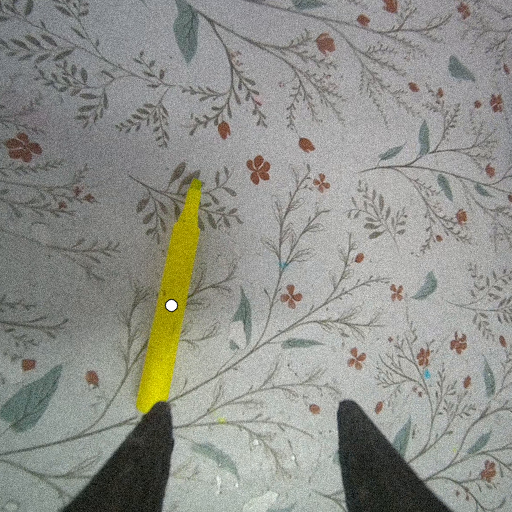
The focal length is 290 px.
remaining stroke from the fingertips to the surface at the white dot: 0.063 m
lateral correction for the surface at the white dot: 0.044 m left
